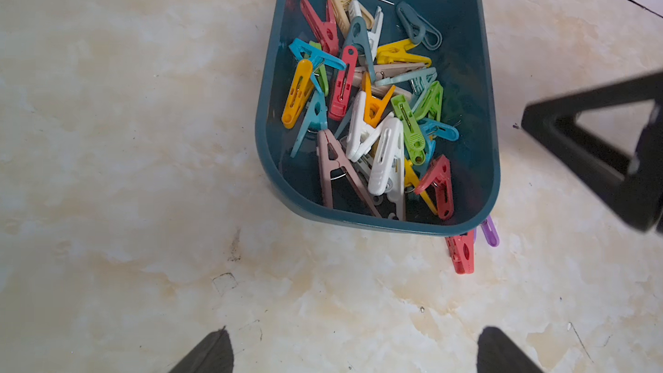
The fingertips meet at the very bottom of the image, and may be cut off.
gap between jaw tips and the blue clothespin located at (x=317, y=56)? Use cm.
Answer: 20.2
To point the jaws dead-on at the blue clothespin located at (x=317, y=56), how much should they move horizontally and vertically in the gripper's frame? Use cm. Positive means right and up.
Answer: (-2.4, 5.7)
